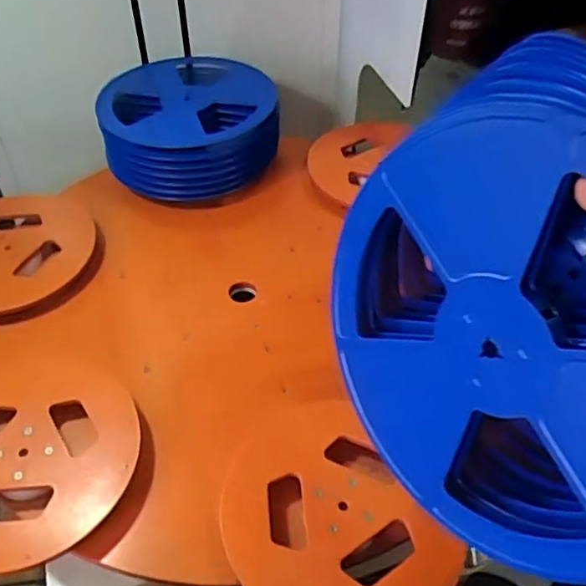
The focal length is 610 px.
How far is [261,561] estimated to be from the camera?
0.65 metres

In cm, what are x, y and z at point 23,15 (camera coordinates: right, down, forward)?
(-47.5, -49.0, 106.6)

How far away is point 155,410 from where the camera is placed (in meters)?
0.80

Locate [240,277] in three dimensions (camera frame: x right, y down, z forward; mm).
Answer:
(-86, -25, 992)

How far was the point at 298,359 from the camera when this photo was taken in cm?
87.1

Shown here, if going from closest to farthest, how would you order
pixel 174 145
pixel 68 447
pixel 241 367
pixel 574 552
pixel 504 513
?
pixel 574 552, pixel 504 513, pixel 68 447, pixel 241 367, pixel 174 145

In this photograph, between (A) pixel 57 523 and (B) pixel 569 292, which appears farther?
(A) pixel 57 523

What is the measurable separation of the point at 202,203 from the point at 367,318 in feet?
2.10

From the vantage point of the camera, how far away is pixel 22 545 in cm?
66.0

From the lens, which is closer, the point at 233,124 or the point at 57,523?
the point at 57,523

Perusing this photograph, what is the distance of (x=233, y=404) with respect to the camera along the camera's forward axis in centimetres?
80.6

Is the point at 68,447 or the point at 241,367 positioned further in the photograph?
the point at 241,367

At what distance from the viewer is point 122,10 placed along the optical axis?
107.6 cm

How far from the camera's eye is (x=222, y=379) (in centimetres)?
84.0

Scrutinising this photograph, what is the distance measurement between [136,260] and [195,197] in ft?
0.55

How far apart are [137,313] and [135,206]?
0.24 meters

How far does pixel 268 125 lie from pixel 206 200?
0.572 ft

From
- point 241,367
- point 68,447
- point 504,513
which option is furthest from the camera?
point 241,367

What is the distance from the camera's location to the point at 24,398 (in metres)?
0.79

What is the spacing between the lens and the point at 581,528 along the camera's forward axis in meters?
0.42

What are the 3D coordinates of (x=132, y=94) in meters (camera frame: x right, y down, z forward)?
(-0.287, -0.354, 1.083)

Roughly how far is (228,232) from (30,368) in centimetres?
40.1

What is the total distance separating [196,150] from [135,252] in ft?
0.66
